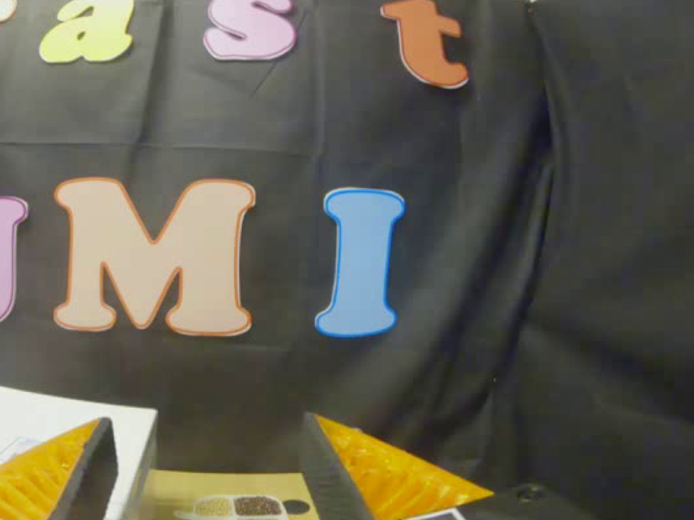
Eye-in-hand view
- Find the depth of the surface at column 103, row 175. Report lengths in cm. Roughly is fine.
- 65 centimetres.
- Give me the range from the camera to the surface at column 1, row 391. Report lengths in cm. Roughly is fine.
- 39 centimetres.
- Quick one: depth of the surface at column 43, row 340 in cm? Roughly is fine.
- 61 centimetres.
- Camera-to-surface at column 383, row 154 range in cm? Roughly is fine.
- 79 centimetres.
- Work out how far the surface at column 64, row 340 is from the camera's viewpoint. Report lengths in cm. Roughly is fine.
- 62 centimetres.
